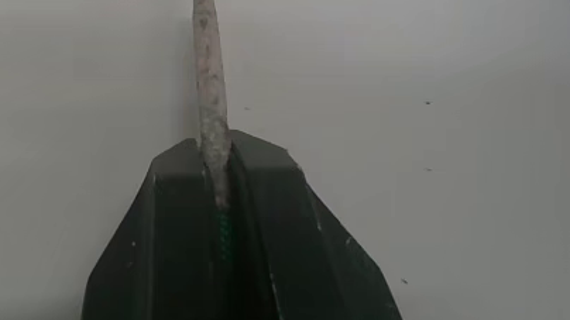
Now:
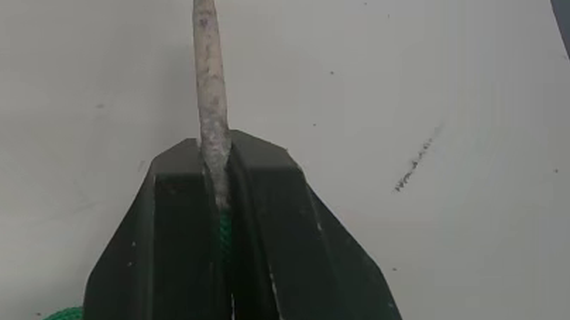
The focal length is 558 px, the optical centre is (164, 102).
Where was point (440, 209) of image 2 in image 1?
out of view
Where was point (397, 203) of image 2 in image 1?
out of view
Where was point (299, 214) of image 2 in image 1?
on the gripper
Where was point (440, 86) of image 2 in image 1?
[542, 287]
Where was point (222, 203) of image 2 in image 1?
on the gripper
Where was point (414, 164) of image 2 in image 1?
out of view
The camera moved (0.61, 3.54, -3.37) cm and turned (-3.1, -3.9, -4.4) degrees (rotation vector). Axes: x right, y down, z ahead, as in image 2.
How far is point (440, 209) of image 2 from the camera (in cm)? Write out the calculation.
Match in image 1: out of view, so can't triangulate
Depth by eye ≈ 11.1 cm
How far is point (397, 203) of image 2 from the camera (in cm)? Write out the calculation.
Match in image 1: out of view, so can't triangulate
Depth by eye ≈ 11.2 cm
